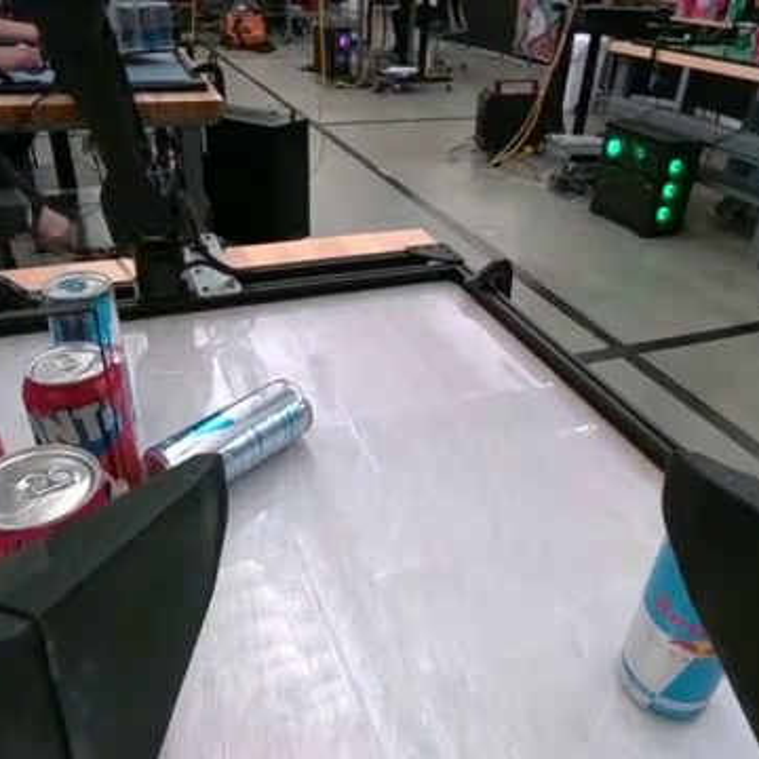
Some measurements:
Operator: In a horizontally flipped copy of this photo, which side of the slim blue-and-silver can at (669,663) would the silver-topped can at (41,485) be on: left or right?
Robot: right
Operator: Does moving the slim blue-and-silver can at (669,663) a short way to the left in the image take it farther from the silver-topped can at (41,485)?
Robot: no
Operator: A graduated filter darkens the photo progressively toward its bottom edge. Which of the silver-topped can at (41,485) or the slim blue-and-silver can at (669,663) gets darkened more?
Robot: the slim blue-and-silver can
